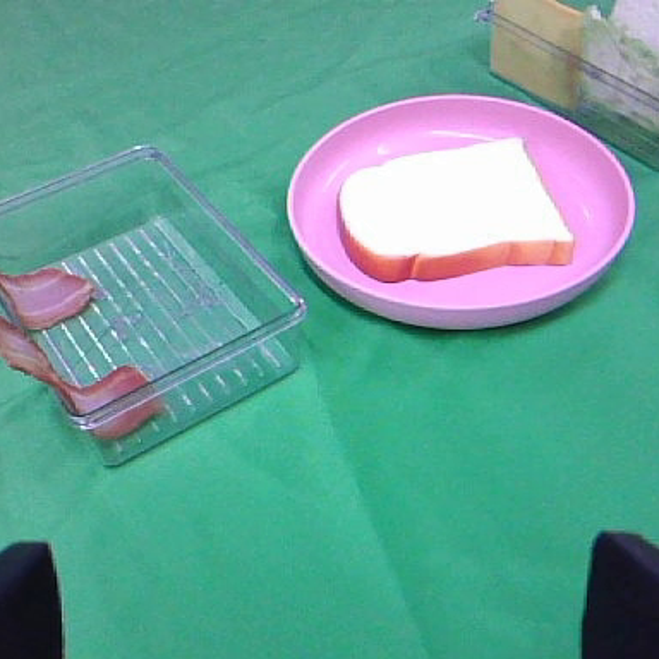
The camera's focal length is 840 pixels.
How much distance separates the camera from the bacon tray @ (220,258)? In cm, please.
Answer:
51.9
I need to line up with the bacon tray @ (220,258). How far sideways? In cm, please. Positive means right.
Answer:
-5.5
